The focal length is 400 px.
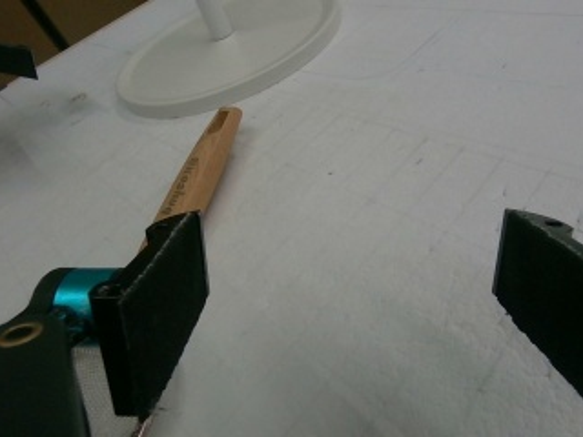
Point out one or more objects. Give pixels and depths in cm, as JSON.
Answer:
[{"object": "handle", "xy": [197, 168], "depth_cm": 21.1}]

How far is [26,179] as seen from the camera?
1.016ft

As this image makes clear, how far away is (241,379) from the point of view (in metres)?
0.140

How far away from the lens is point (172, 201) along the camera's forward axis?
199 millimetres

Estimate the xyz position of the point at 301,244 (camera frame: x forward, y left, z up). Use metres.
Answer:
(0.173, -0.005, -0.012)

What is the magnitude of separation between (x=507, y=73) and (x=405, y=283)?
14.1 cm

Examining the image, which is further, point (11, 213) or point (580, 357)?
point (11, 213)

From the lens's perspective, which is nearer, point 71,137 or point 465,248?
point 465,248

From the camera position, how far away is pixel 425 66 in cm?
23.8

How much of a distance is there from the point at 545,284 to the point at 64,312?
0.311 feet

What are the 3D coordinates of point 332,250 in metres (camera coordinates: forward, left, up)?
(0.165, -0.017, -0.013)

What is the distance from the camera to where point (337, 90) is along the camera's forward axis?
25.3cm

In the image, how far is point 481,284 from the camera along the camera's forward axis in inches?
5.23

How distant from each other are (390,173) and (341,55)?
0.454ft

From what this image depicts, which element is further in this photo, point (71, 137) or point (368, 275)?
point (71, 137)

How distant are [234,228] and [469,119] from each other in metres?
0.128

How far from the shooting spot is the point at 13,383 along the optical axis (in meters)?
0.052

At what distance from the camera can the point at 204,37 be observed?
0.374 m
